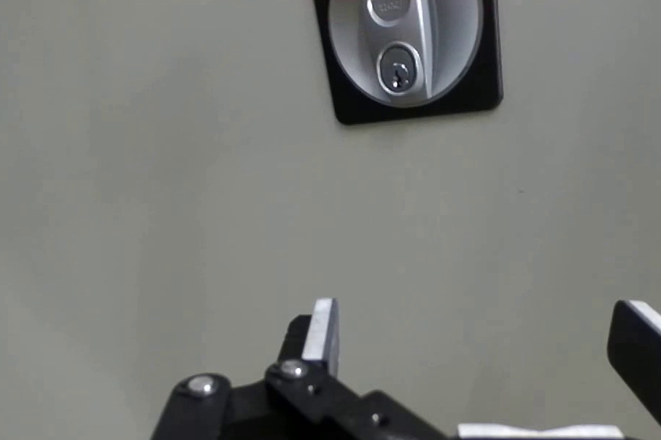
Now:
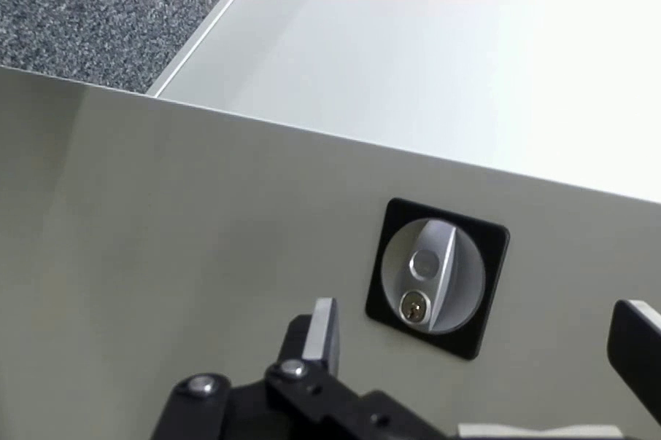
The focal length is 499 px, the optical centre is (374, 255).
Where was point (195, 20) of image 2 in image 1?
out of view
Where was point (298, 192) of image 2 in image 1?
[188, 8]
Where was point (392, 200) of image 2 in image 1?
out of view
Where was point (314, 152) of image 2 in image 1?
out of view
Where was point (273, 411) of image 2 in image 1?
on the gripper
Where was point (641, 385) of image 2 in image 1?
on the gripper
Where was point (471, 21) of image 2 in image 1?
out of view
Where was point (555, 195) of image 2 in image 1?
out of view
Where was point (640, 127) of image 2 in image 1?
out of view
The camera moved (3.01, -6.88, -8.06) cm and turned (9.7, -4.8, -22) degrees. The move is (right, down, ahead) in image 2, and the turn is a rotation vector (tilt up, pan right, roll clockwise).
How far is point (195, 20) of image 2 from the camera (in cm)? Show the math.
Same point in image 1: out of view, so can't triangulate
Estimated depth ≈ 122.2 cm
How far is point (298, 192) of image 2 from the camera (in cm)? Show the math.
Same point in image 1: (188, 8)
Lens distortion: small
Corrected for the turn = (188, 8) rotated by (-9.7, 4.8, 22) degrees = (325, 69)
Shift in y = 69 - 192 = -123 px
Pixels from centre = 69 - 255 = -186 px
Depth = (focal length × move down - pixels from centre × move ahead) / shift = (499 × (-6.88) - (-186) × (-8.06)) / (-123) = (-3433.12 - 1499.16) / (-123) = -4932.28 / (-123) = 40.1 cm
